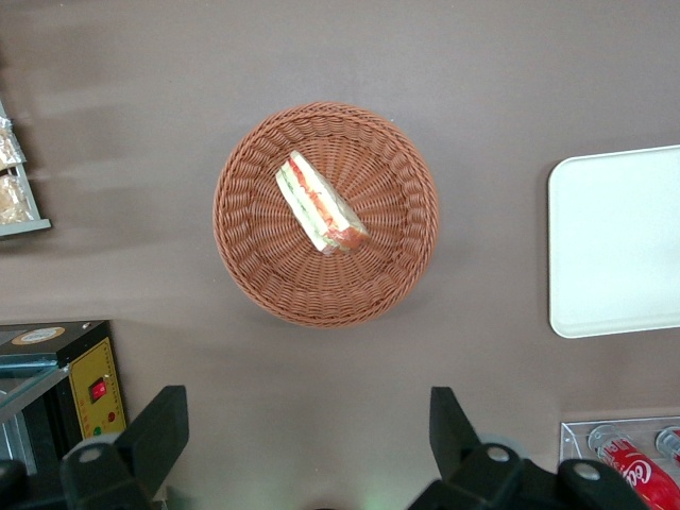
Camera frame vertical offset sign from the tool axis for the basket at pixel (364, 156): Up.
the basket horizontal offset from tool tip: 4.4 centimetres right.
